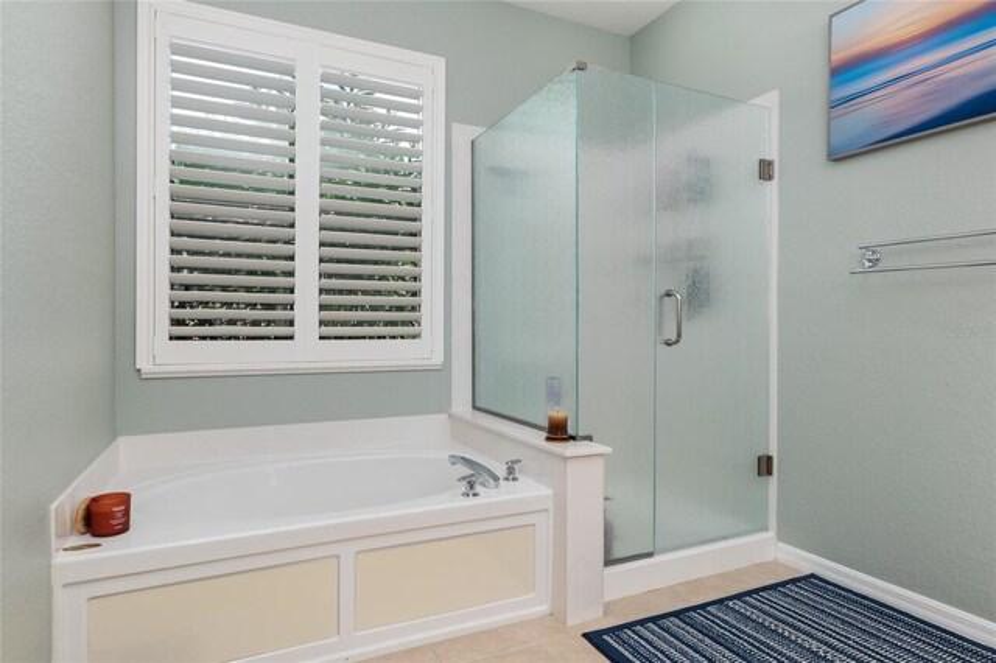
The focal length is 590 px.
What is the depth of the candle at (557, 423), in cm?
219.7
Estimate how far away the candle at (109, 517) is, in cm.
167.7
